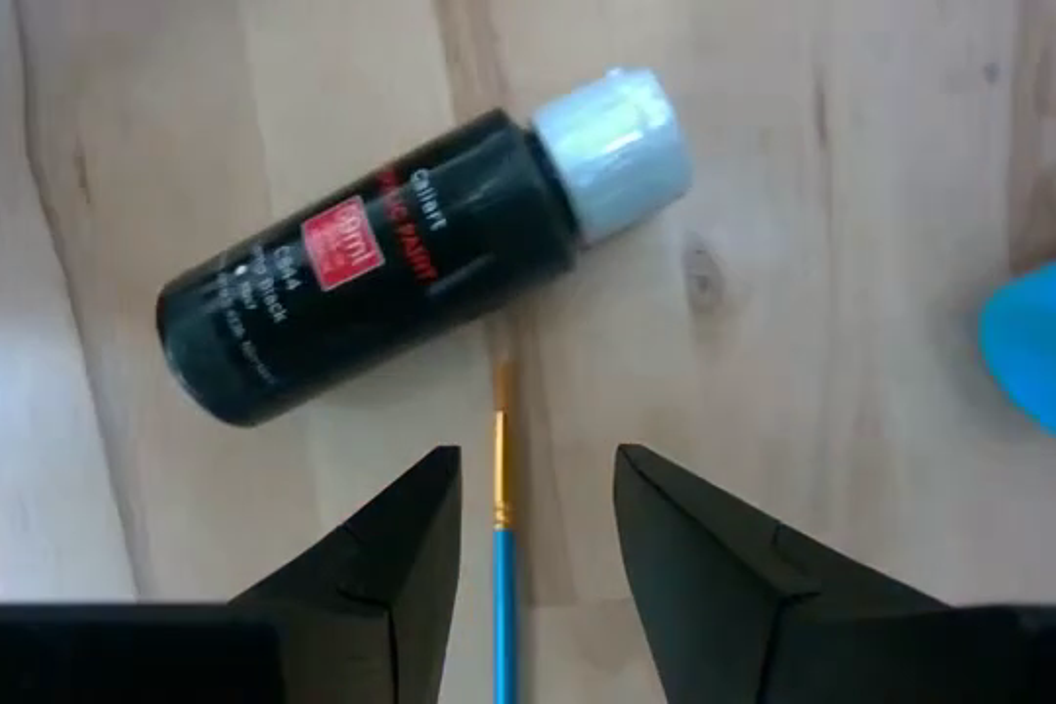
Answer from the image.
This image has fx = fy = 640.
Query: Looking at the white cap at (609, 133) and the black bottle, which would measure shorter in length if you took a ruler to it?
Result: The white cap
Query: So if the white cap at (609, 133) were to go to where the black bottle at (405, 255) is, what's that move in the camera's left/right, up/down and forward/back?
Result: 0.034 m to the left, 0.021 m down and 0.000 m forward
